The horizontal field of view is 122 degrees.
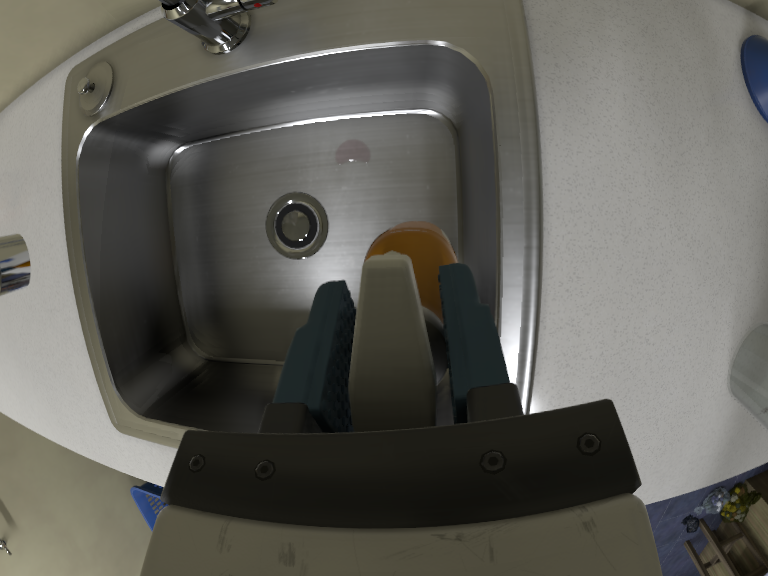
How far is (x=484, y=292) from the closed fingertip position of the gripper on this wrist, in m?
0.222

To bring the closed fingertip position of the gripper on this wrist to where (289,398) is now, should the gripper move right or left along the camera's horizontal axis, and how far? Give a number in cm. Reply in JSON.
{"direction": "left", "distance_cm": 2.9}

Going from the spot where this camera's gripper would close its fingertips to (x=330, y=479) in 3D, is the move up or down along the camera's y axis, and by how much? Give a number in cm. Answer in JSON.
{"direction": "down", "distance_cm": 2.6}

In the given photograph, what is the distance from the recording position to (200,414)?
0.395 meters

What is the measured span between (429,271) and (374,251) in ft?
0.093

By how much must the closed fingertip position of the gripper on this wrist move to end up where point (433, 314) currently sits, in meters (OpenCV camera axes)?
(0.011, 0.000, -0.005)

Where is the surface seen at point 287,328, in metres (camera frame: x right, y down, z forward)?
(-0.139, 0.058, 0.507)

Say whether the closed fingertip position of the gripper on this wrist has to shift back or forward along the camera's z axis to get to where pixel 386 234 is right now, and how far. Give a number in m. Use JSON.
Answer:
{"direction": "forward", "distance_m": 0.037}

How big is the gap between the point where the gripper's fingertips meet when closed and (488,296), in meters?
0.206

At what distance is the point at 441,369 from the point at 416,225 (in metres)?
0.089

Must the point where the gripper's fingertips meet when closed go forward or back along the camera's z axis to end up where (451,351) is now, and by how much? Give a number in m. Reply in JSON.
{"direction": "back", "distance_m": 0.044}

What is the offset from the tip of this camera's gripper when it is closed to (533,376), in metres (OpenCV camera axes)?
(0.127, 0.070, 0.167)

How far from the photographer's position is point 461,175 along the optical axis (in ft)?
1.394

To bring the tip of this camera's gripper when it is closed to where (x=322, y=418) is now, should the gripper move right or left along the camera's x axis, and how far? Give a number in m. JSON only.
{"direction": "left", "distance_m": 0.021}

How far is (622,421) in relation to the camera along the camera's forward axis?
0.301m

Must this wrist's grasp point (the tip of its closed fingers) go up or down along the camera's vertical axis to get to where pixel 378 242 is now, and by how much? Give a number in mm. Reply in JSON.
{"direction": "up", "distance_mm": 30}

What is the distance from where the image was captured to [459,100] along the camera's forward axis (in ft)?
1.113

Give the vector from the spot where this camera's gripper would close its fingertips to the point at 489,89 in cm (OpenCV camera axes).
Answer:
(7.8, -16.8, 12.0)

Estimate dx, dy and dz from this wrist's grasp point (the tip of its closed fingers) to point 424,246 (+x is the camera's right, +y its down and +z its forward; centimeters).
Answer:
(1.1, -2.7, 2.5)
